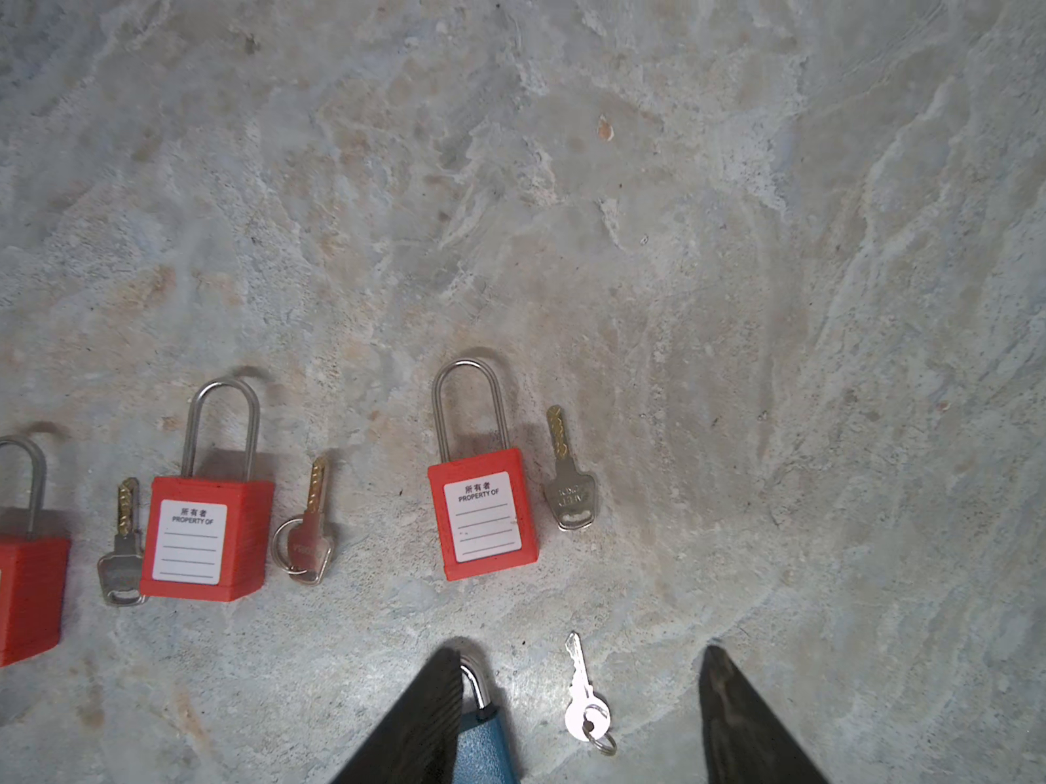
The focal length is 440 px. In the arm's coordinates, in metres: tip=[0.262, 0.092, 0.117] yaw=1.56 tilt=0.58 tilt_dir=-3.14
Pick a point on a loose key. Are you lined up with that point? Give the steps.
Loose key: at (569, 489)
Going straight down, the gripper lands at: (566, 569)
Gap right in the image ≈ 0.002 m
Gap up in the image ≈ 0.034 m
Image right, in the arm's axes = (cos(yaw), sin(yaw)) = (cos(1.56), sin(1.56)) = (0.011, 1.000)
Image up, in the arm's axes = (-sin(yaw), cos(yaw)) = (-1.000, 0.011)
Move = gap right · image right + gap up · image up = 0.002 · (0.011, 1.000) + 0.034 · (-1.000, 0.011) = (-0.034, 0.002) m
Goal = tip + move = (0.262, 0.092) + (-0.034, 0.002) = (0.228, 0.094) m
Length of the move = √((-0.034)² + 0.002²) = 0.034 m
Lined up (within 0.02 m)? 0.034 ≥ 0.02, so no
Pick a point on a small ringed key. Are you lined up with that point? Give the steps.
Small ringed key: at (585, 711)
Going straight down, the gripper lands at: (566, 569)
Gap right in the image ≈ 0.009 m
Gap up in the image ≈ -0.058 m
Image right, in the arm's axes = (cos(yaw), sin(yaw)) = (cos(1.56), sin(1.56)) = (0.011, 1.000)
Image up, in the arm's axes = (-sin(yaw), cos(yaw)) = (-1.000, 0.011)
Move = gap right · image right + gap up · image up = 0.009 · (0.011, 1.000) + (-0.058) · (-1.000, 0.011) = (0.058, 0.008) m
Goal = tip + move = (0.262, 0.092) + (0.058, 0.008) = (0.320, 0.100) m
Length of the move = √(0.058² + 0.008²) = 0.059 m
Lined up (within 0.02 m)? 0.059 ≥ 0.02, so no
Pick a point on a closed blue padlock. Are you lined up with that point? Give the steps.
Closed blue padlock: at (484, 751)
Going straight down, the gripper lands at: (566, 569)
Gap right in the image ≈ -0.033 m
Gap up in the image ≈ -0.065 m
Image right, in the arm's axes = (cos(yaw), sin(yaw)) = (cos(1.56), sin(1.56)) = (0.011, 1.000)
Image up, in the arm's axes = (-sin(yaw), cos(yaw)) = (-1.000, 0.011)
Move = gap right · image right + gap up · image up = -0.033 · (0.011, 1.000) + (-0.065) · (-1.000, 0.011) = (0.065, -0.034) m
Goal = tip + move = (0.262, 0.092) + (0.065, -0.034) = (0.327, 0.058) m
Length of the move = √(0.065² + (-0.034)²) = 0.073 m
Lined up (within 0.02 m)? 0.073 ≥ 0.02, so no
